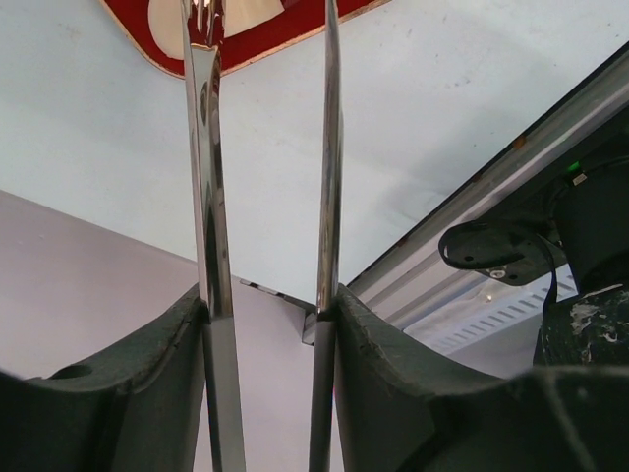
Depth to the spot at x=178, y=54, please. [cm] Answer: Maybe 19.6cm.
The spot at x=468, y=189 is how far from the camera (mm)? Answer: Maybe 275mm.
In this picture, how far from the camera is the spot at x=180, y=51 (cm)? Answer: It's about 19.5cm away.
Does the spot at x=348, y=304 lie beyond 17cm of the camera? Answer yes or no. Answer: No
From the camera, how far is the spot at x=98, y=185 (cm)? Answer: I'd say 30.3cm.
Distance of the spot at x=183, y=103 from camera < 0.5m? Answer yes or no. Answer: Yes
